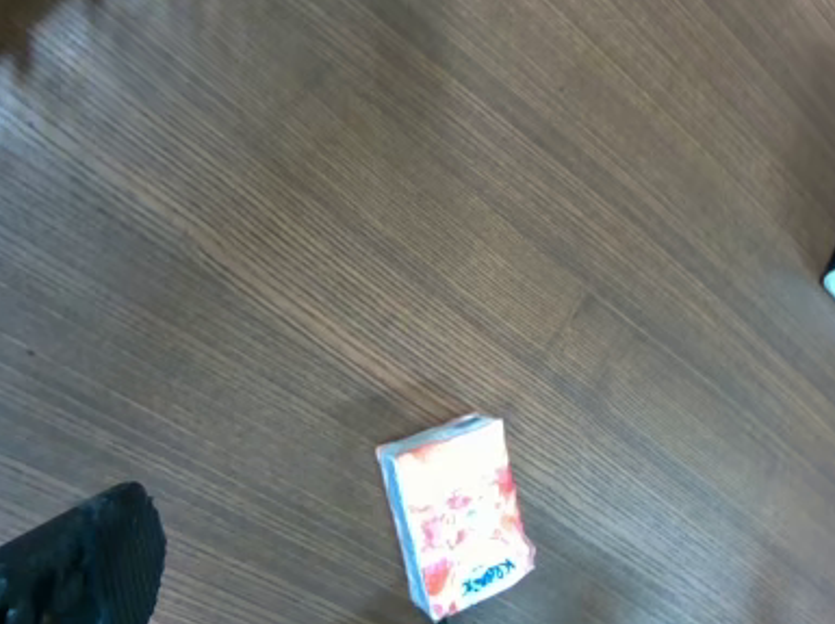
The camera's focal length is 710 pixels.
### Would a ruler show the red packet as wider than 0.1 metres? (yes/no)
No

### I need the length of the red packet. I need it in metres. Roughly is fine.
About 0.07 metres

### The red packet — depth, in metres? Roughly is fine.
About 0.29 metres

